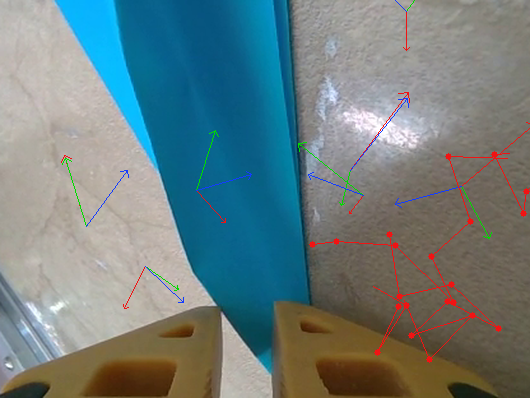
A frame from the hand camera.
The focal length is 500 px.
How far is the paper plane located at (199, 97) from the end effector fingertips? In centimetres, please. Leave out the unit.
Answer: 4.3
